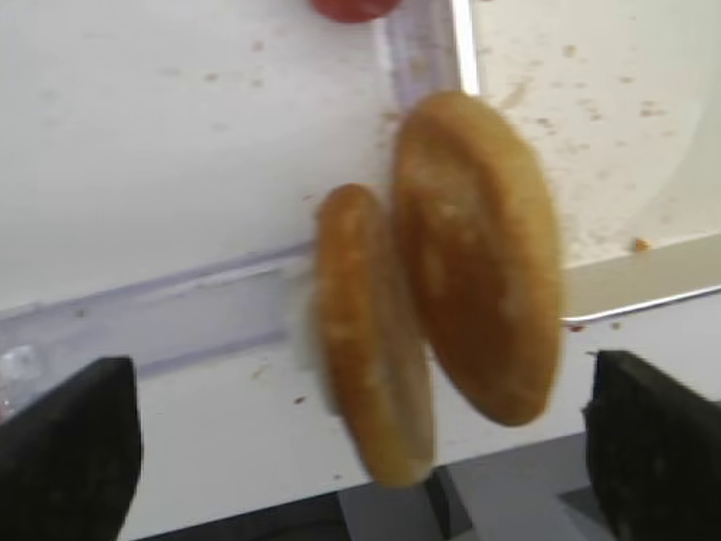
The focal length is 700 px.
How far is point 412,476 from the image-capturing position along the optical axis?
0.18 metres

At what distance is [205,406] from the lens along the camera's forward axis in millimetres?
264

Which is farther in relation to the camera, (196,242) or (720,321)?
(720,321)

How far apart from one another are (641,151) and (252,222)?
135 millimetres

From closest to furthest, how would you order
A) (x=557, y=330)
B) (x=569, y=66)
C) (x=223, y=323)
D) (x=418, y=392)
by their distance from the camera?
(x=557, y=330) < (x=418, y=392) < (x=569, y=66) < (x=223, y=323)

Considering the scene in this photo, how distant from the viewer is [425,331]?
218 millimetres

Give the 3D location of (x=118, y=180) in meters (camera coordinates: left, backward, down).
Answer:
(0.080, -0.234, -0.030)

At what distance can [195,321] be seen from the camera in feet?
0.83

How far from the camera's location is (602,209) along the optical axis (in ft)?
0.81

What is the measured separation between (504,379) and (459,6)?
117 millimetres

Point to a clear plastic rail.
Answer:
(173,320)

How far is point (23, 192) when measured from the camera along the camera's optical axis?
0.23m

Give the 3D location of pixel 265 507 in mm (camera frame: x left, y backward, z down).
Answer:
(37, -280, 92)

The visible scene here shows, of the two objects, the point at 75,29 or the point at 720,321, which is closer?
the point at 75,29

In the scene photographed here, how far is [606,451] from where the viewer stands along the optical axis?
114 mm

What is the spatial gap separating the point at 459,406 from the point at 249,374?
0.265 feet

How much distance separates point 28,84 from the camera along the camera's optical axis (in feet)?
0.73

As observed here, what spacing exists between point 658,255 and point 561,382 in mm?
60
